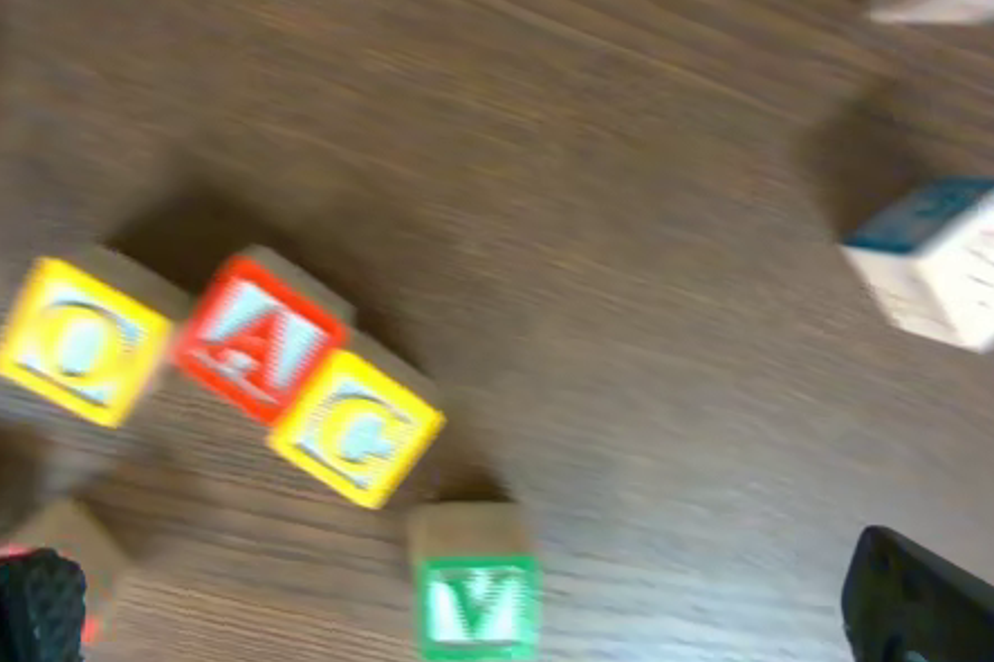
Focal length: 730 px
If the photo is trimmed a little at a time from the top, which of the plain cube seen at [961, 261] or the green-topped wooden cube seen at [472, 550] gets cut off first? The plain cube.
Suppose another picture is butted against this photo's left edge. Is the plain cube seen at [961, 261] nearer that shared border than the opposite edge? No.
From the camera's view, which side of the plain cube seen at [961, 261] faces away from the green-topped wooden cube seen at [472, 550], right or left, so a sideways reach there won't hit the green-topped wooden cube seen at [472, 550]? Right.
